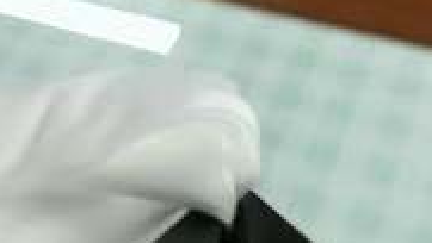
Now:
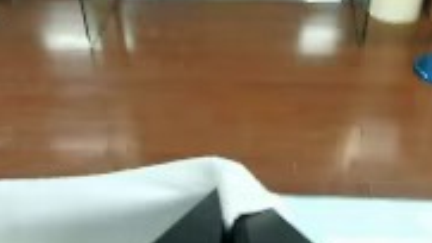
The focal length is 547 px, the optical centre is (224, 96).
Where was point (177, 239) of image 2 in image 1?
on the gripper
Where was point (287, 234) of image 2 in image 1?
on the gripper
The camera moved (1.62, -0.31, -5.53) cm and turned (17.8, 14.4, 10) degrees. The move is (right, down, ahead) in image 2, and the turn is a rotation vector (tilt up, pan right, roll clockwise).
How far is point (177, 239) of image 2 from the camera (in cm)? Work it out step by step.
Match in image 1: it moves with the camera, so can't triangulate
Depth by eye ≈ 14.5 cm
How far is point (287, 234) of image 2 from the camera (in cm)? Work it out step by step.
Match in image 1: it moves with the camera, so can't triangulate
Depth by eye ≈ 15.1 cm
